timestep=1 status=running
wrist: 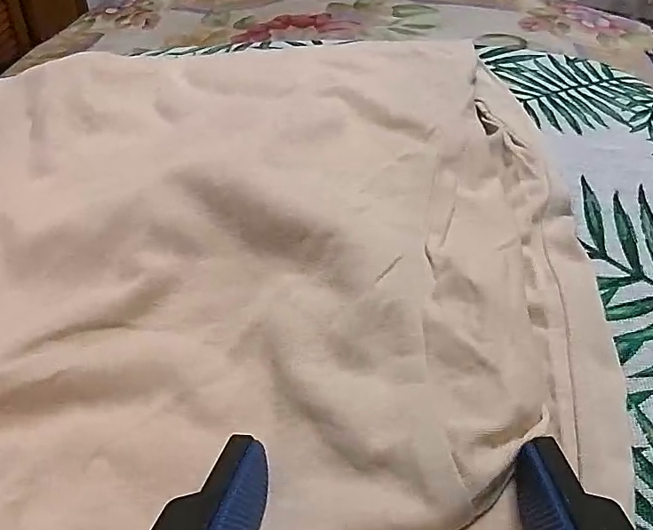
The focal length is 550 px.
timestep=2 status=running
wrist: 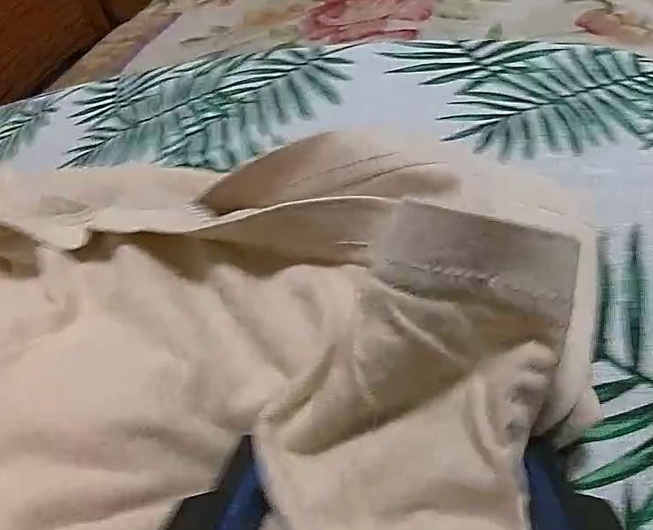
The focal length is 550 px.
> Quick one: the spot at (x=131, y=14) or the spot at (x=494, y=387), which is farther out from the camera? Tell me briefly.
I think the spot at (x=131, y=14).
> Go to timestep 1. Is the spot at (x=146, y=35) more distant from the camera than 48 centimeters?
yes
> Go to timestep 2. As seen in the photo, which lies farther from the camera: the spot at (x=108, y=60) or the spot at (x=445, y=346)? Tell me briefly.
It's the spot at (x=108, y=60).
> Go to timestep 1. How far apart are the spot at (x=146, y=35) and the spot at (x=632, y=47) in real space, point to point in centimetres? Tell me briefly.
I'd say 106.4 centimeters.
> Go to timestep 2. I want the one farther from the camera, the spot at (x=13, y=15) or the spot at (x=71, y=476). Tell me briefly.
The spot at (x=13, y=15) lies farther out.
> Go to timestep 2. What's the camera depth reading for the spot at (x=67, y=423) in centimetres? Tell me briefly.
Its depth is about 13.2 centimeters.
